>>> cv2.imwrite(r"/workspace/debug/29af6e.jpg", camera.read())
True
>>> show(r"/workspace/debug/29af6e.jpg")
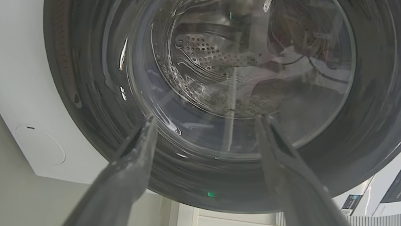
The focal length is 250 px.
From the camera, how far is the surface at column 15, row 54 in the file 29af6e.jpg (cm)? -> about 41.2 cm
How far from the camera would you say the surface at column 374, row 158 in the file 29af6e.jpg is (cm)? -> about 33.5 cm
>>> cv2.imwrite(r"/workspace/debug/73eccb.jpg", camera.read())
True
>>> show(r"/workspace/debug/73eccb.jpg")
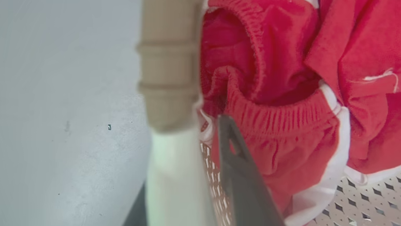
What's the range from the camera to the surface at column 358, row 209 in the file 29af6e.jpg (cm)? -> about 47.3 cm
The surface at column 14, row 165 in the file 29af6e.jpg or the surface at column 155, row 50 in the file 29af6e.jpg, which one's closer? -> the surface at column 155, row 50 in the file 29af6e.jpg
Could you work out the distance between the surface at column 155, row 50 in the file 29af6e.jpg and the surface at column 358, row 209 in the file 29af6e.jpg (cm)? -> about 47.3 cm
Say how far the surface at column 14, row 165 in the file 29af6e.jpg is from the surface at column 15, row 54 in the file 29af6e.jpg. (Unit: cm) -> about 27.5 cm
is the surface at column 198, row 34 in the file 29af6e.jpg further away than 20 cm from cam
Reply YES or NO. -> YES
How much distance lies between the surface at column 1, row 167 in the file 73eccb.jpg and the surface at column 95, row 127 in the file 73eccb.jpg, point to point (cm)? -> about 17.7 cm
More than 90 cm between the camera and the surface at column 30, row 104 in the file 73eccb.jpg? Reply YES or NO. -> NO
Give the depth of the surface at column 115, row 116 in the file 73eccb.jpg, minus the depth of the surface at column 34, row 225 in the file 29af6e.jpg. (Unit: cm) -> -20.7 cm
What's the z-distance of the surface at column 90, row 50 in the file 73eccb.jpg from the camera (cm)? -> about 41.1 cm
